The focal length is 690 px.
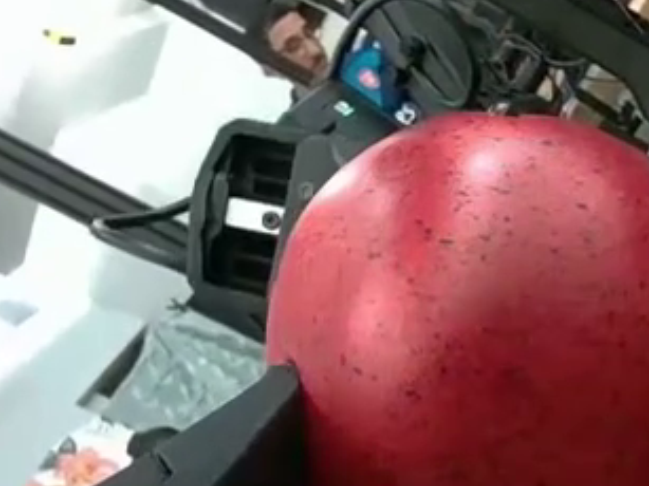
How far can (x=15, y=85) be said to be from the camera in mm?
3733

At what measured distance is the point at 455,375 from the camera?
0.270 ft

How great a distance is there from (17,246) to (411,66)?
4116 millimetres

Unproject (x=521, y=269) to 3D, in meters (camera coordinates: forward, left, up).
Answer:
(0.083, -0.024, -0.003)

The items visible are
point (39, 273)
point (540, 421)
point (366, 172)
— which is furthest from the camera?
point (39, 273)

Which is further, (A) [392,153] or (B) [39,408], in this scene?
(B) [39,408]

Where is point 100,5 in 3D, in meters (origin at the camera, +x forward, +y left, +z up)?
(3.994, 1.146, 1.247)

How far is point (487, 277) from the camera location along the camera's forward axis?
3.30 inches

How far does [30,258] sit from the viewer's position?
4111 mm

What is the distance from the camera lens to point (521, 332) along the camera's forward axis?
81 mm

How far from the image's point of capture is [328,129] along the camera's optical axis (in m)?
0.305

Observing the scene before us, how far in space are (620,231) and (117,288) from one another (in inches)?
160.92

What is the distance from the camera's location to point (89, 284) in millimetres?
4088

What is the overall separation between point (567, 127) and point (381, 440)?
0.052 metres

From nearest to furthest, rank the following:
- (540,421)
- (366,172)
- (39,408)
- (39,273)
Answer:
(540,421), (366,172), (39,408), (39,273)

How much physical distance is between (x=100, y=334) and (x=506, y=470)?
4053 millimetres

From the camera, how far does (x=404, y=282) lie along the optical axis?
0.285 feet

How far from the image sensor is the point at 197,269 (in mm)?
233

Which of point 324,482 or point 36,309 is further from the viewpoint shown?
point 36,309

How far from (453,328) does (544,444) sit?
0.72 inches

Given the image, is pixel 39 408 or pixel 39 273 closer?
pixel 39 408

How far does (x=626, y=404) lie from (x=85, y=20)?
166.43 inches

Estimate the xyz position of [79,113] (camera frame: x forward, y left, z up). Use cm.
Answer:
(412.5, 130.1, 70.1)
